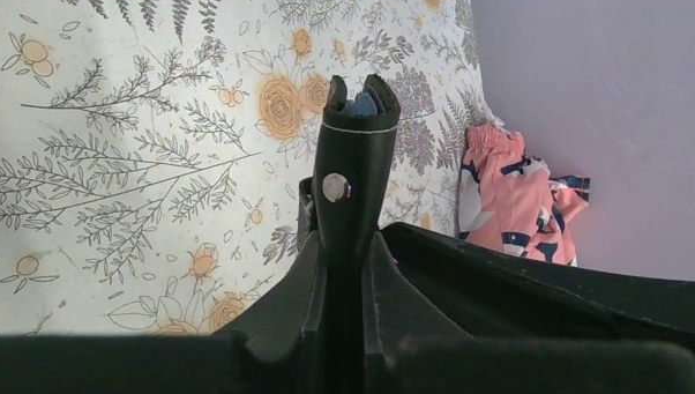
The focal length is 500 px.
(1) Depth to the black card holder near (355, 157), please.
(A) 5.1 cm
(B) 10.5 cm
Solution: B
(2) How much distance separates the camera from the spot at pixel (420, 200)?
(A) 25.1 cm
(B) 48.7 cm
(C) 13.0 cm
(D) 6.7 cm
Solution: B
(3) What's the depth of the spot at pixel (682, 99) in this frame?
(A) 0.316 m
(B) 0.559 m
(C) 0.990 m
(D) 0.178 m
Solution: B
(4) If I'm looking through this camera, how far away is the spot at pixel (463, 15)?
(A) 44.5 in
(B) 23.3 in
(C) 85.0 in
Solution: B
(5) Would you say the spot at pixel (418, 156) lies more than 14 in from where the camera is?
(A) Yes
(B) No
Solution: A
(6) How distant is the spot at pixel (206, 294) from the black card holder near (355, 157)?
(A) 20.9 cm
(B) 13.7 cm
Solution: A
